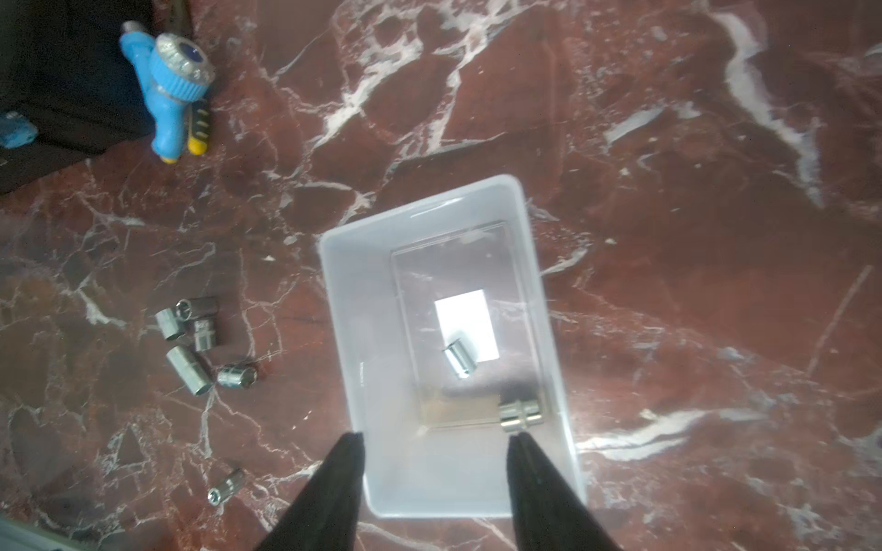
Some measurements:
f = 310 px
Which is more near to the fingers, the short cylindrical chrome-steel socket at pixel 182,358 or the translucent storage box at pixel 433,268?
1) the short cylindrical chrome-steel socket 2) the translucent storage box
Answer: 2
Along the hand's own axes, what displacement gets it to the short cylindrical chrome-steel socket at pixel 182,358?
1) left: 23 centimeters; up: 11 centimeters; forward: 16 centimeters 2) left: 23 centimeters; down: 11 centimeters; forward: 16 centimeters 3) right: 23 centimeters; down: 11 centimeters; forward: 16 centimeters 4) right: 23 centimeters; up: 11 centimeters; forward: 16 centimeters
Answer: 2
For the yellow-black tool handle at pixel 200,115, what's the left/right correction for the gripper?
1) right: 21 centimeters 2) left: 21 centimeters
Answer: 2
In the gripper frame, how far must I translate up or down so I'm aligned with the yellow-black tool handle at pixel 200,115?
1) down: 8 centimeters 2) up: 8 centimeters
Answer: 2
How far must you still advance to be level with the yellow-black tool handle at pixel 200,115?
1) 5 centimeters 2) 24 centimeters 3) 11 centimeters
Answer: 2
